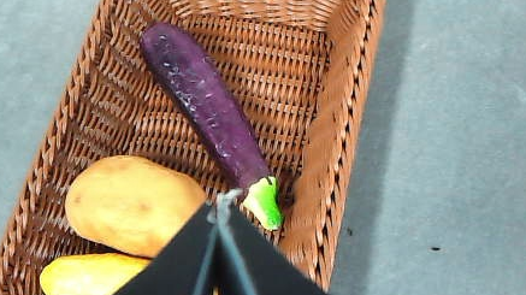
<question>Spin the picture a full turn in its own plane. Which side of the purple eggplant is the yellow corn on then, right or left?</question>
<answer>left</answer>
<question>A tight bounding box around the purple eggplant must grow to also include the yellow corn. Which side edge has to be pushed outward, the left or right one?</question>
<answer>left</answer>
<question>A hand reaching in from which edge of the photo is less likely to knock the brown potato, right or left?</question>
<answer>right</answer>
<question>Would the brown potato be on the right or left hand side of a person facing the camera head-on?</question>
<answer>right</answer>
